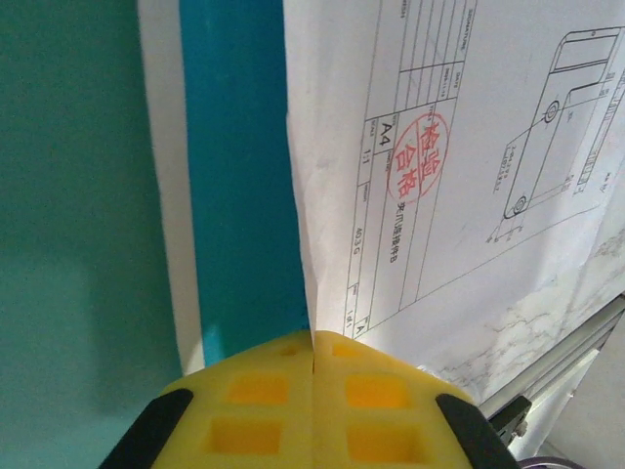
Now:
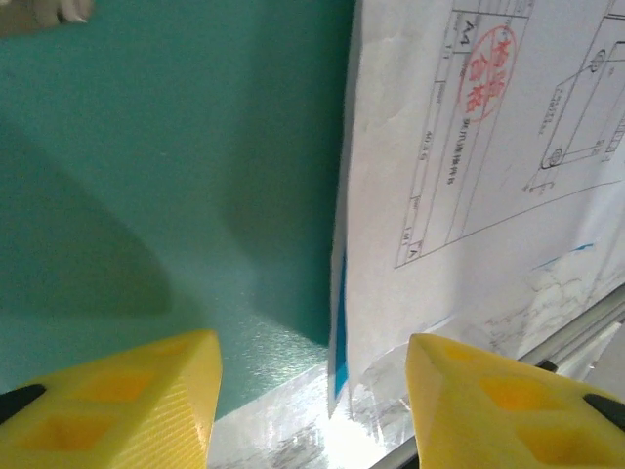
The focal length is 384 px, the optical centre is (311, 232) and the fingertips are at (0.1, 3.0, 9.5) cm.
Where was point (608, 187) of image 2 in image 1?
[584, 215]
